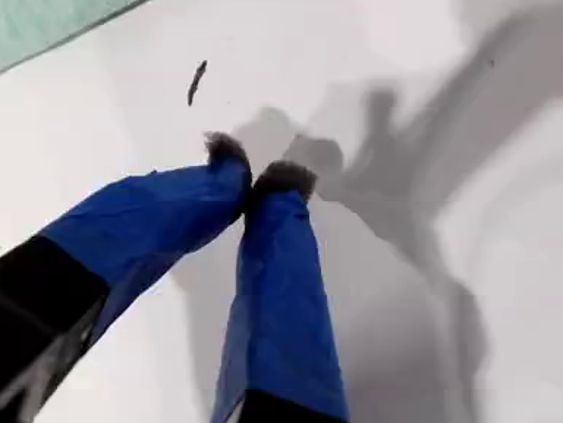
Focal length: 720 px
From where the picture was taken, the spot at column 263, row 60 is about 7.0 inches away.
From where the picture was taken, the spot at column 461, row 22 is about 6.2 inches away.
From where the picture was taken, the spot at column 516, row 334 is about 6.4 inches away.
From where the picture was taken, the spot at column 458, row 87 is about 6.3 inches away.
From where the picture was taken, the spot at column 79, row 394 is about 8.7 inches away.
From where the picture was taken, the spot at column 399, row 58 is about 6.4 inches away.
